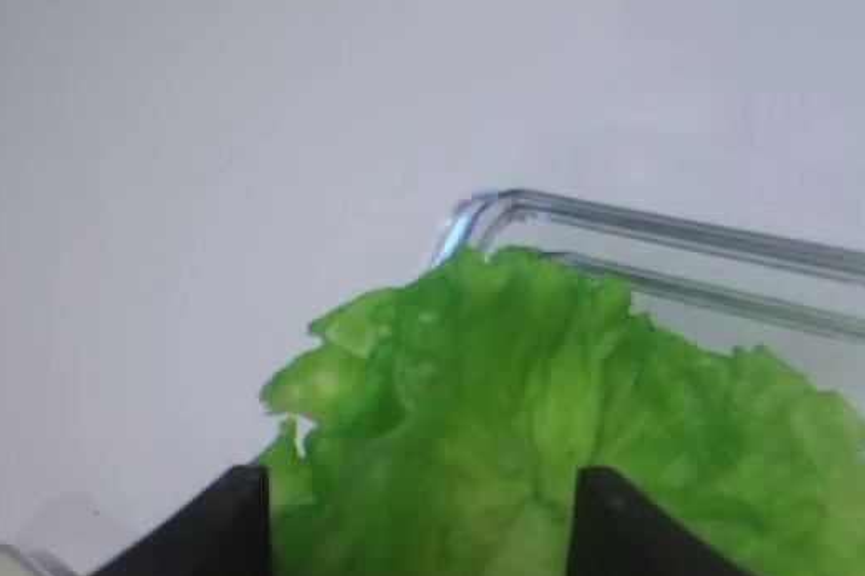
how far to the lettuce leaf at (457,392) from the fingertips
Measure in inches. 1.2 inches
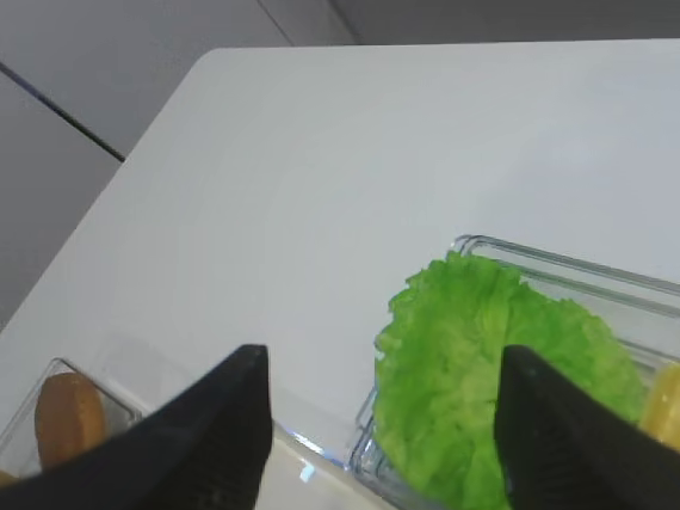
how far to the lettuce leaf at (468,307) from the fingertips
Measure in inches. 6.9 inches
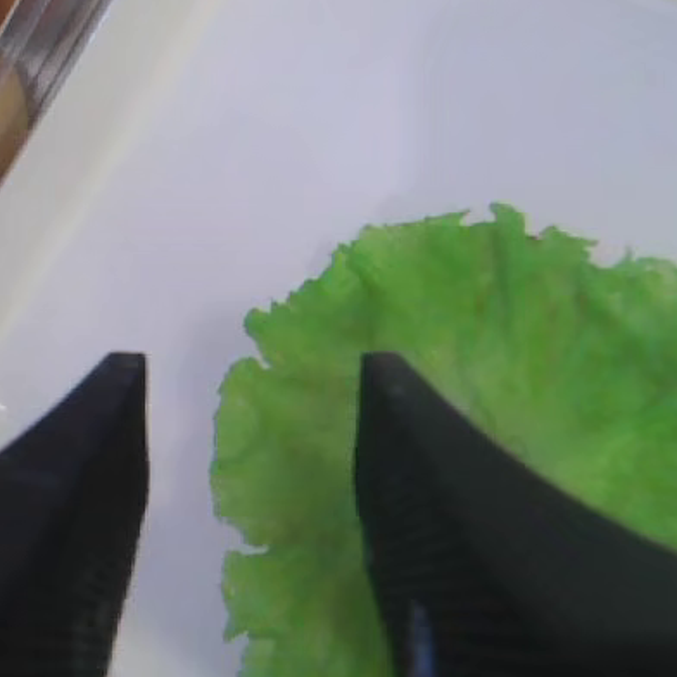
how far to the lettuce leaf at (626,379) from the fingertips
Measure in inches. 3.2 inches
